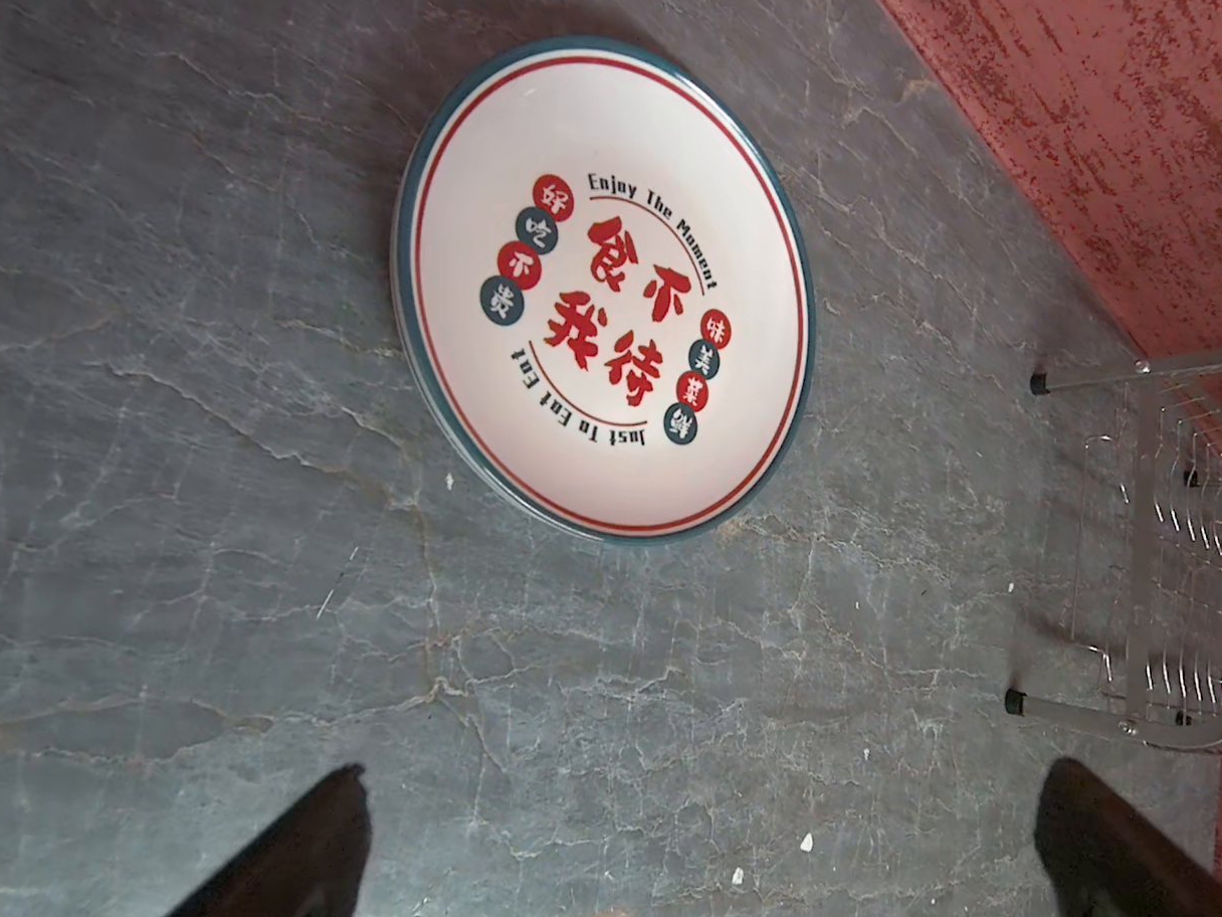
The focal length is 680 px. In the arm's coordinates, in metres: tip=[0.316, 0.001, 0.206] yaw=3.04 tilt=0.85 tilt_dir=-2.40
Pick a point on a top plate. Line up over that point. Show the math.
Top plate: at (601, 253)
Where the gripper would land: (384, 619)
Gap right in the image ≈ 0.078 m
Gap up in the image ≈ 0.143 m
Image right, in the arm's axes = (cos(yaw), sin(yaw)) = (cos(3.04), sin(3.04)) = (-0.995, 0.101)
Image up, in the arm's axes = (-sin(yaw), cos(yaw)) = (-0.101, -0.995)
Move = gap right × image right + gap up × image up = 0.078 × (-0.995, 0.101) + 0.143 × (-0.101, -0.995) = (-0.092, -0.134) m
Goal = tip + move = (0.316, 0.001) + (-0.092, -0.134) = (0.224, -0.133) m
Distance to move = √((-0.092)² + (-0.134)²) = 0.163 m
Lined up already (within 0.02 m)? 0.163 ≥ 0.02, so no
